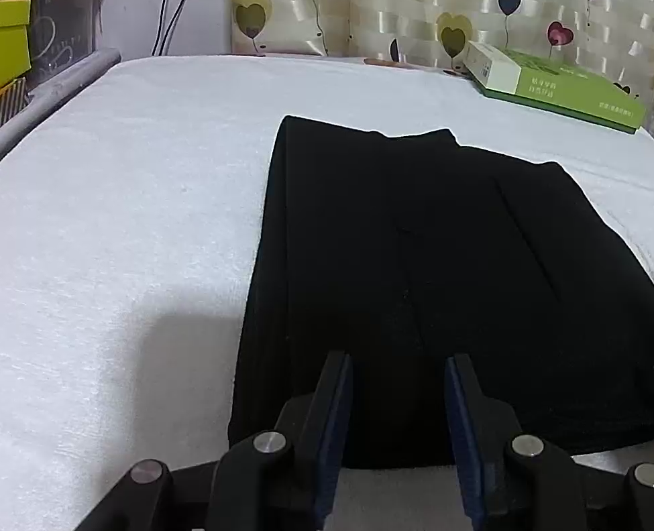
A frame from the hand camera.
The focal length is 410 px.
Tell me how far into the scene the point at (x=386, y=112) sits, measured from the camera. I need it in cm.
35.7 cm, roughly.

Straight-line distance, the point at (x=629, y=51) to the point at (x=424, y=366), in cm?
Roughly 77.8 cm.

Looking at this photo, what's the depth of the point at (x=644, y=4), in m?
Roughly 0.452 m from the viewpoint.

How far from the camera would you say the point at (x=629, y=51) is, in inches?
Roughly 20.9 in.

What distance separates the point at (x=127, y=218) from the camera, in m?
0.220 m from the camera.

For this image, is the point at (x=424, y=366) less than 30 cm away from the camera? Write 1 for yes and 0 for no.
1

